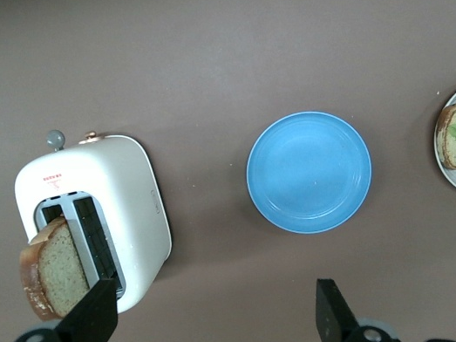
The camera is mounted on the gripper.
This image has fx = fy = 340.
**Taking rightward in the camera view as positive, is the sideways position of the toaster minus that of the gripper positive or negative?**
Negative

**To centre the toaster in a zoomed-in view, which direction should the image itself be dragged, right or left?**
Right

